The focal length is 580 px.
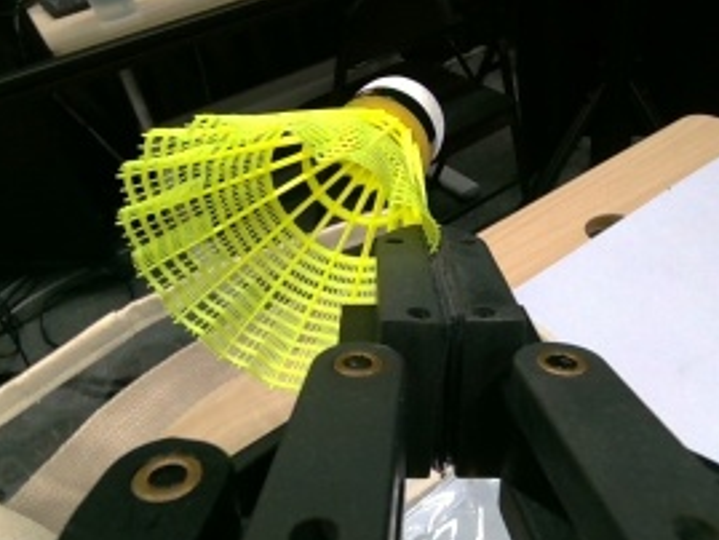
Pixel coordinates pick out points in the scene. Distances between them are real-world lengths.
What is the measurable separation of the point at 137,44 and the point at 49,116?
671mm

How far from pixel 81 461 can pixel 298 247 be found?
5.00 inches

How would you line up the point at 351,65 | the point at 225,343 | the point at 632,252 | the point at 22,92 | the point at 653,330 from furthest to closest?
the point at 351,65 → the point at 22,92 → the point at 632,252 → the point at 653,330 → the point at 225,343

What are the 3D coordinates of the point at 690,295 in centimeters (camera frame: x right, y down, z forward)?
(24.8, 1.9, 42.0)

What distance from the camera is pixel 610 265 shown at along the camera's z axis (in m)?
0.457

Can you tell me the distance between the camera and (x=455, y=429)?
8.6cm

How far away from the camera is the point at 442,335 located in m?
0.084

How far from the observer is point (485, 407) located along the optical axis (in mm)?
84

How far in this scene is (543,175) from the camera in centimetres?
146.8

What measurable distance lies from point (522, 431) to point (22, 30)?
60.71 inches

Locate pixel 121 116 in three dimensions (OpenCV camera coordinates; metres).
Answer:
(-0.643, -0.417, 1.607)

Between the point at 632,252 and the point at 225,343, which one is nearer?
the point at 225,343

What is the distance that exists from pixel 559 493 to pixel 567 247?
48.4 centimetres

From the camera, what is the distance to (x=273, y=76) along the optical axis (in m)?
1.733

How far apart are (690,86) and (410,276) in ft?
4.874

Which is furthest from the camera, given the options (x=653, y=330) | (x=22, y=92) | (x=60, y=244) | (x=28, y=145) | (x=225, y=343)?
(x=60, y=244)

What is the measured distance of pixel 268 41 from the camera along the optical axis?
1670 millimetres

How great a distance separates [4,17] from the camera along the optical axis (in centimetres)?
128.4

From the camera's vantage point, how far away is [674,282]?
43.2cm

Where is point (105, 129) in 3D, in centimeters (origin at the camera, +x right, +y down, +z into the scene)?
(-68.9, -38.2, 161.5)

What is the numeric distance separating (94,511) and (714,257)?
49.6cm

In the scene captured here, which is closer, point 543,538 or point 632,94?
point 543,538

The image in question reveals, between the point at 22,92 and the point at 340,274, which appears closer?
the point at 340,274
